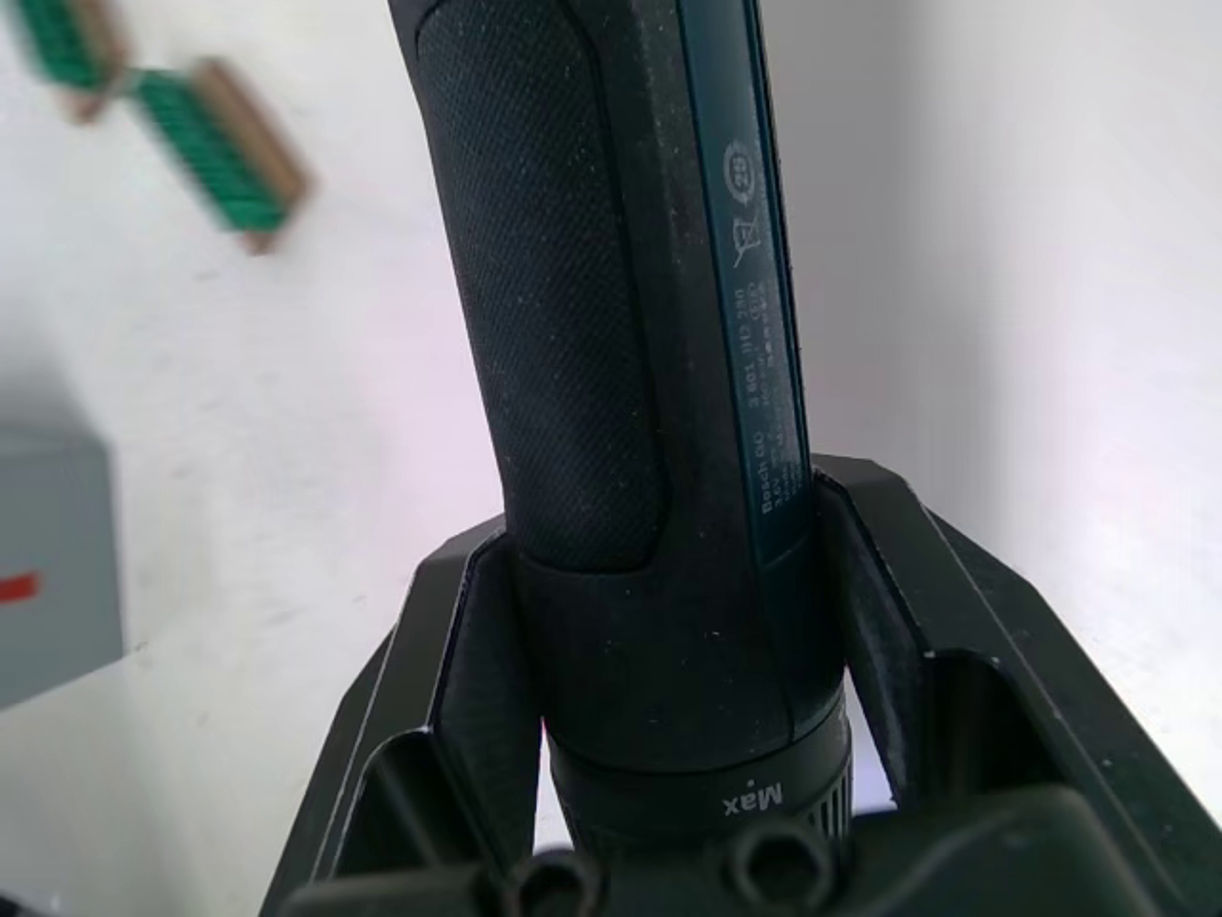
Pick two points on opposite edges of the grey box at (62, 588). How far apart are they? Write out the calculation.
Actual span ~ 8.0 cm
Endpoints: (62, 430), (62, 682)
Span in pixels = 682 - 430 = 252 px
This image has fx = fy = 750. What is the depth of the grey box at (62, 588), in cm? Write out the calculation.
Distance from the camera = focal length * actual span / span in pixels = 750 * 8.0 / 252 = 23.8 cm
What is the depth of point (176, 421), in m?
0.207
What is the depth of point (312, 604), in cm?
19.6
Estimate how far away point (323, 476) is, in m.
0.188
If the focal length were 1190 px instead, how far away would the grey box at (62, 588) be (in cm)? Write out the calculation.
Distance from the camera = focal length * actual span / span in pixels = 1190 * 8.0 / 252 = 37.8 cm
